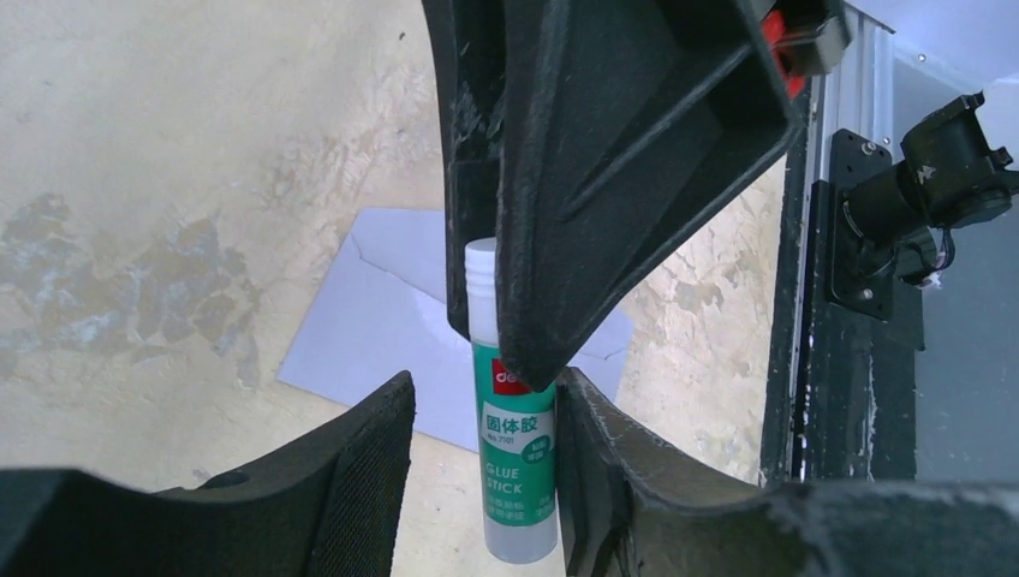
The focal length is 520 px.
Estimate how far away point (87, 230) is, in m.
0.311
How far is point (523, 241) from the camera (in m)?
0.100
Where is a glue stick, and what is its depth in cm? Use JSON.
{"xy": [514, 409], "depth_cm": 11.8}
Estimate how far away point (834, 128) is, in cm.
54.8
